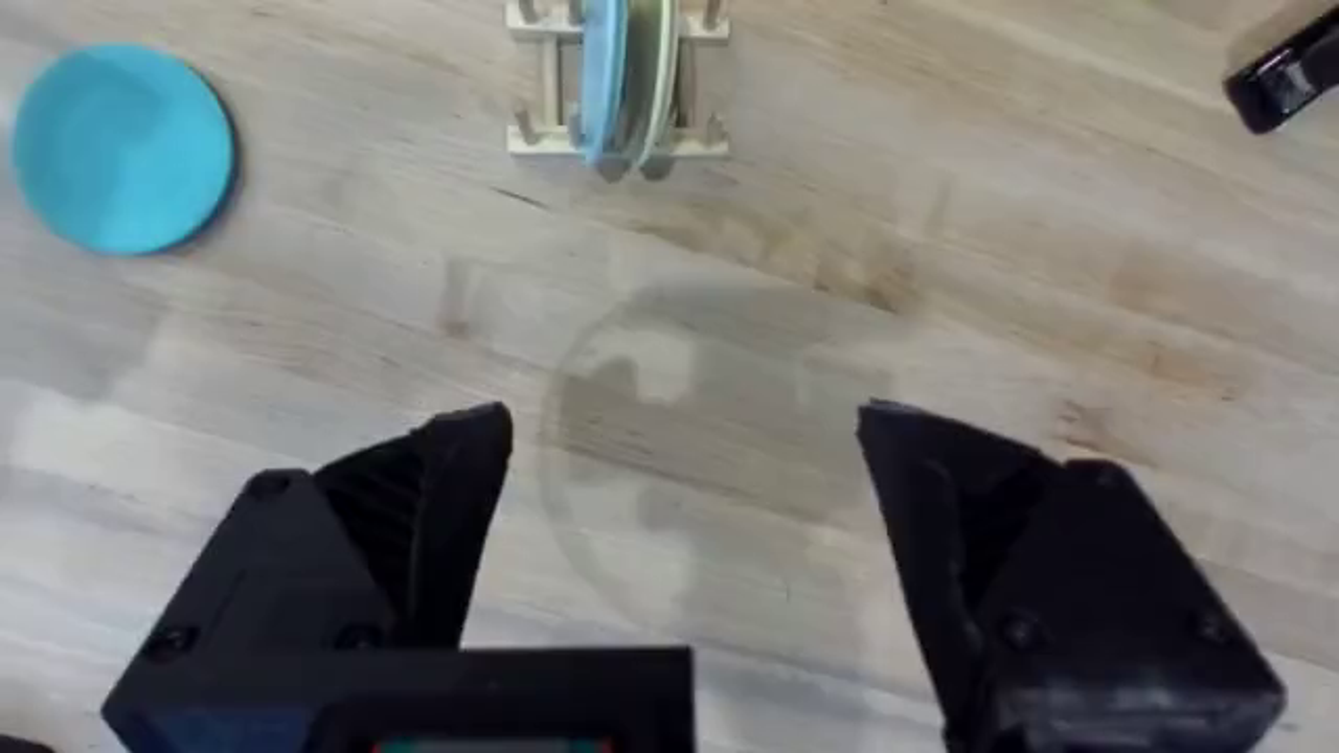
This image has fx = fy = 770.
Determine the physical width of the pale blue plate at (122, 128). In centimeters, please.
11.6

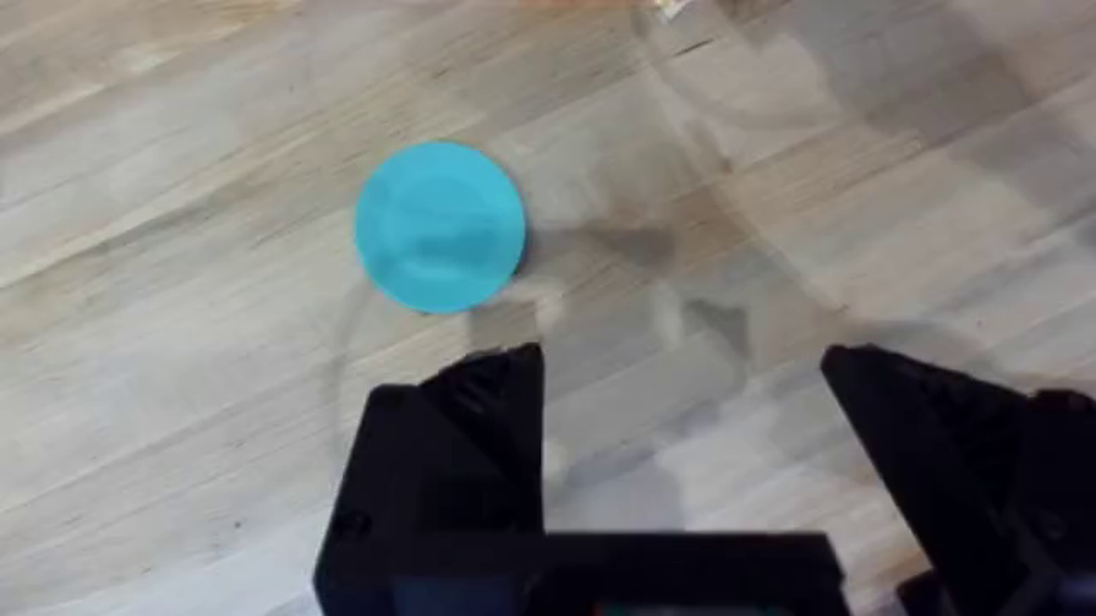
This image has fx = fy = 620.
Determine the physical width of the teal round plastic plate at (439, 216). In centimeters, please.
11.4

